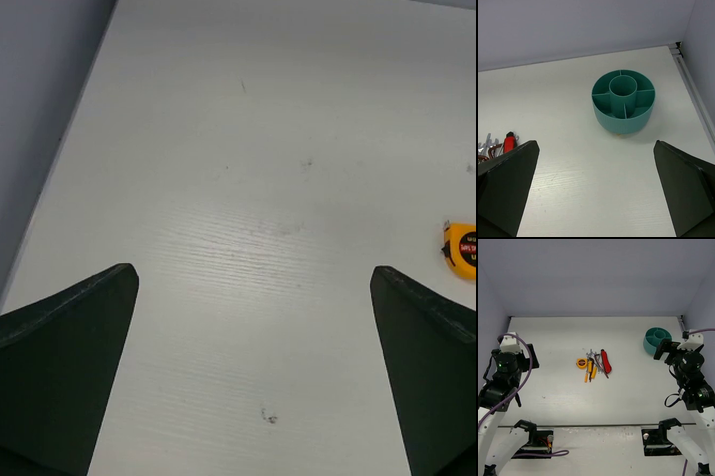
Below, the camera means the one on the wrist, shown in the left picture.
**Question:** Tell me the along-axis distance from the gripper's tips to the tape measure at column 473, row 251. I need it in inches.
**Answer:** It's 6.8 in.

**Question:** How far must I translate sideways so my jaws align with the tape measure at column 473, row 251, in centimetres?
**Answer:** It's 21.7 cm to the right.

